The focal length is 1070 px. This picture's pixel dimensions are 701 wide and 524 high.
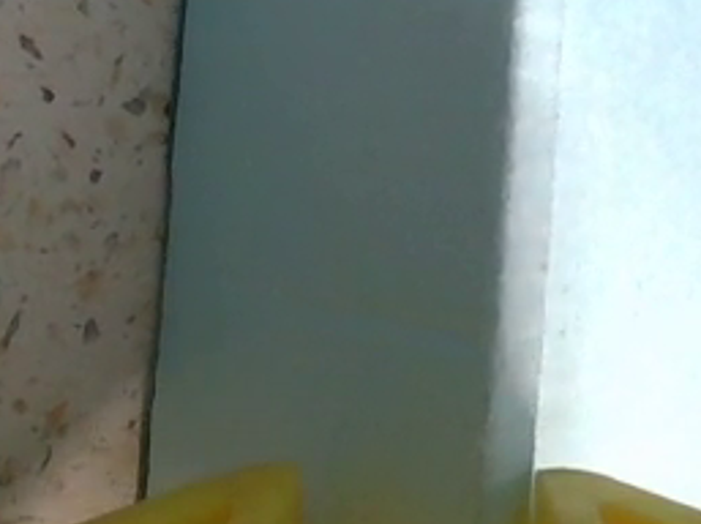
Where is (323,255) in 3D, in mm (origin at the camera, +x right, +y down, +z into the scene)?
(-2, -1, 96)

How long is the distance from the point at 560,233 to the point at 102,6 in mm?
48

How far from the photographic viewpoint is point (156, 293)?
11.2 centimetres

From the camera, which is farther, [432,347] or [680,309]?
[680,309]

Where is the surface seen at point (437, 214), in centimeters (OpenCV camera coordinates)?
(0.7, -0.4, 8.8)

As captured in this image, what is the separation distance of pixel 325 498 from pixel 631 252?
40 mm

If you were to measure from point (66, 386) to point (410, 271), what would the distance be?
0.04m

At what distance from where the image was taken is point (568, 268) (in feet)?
0.32

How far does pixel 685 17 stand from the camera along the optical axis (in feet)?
0.37

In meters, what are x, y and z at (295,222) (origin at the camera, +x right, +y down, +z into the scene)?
(-0.005, -0.004, 0.098)

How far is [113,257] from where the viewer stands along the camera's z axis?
0.11 meters

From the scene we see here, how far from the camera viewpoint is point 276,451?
0.10 meters

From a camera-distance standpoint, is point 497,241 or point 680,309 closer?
point 497,241

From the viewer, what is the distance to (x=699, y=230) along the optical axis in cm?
12.3

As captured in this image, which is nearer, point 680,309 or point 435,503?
point 435,503

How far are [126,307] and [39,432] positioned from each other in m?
0.01

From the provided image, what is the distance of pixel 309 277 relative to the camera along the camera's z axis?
0.318ft

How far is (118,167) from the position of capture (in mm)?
106

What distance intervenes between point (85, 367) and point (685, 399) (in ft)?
0.22

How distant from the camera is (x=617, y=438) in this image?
0.11 meters
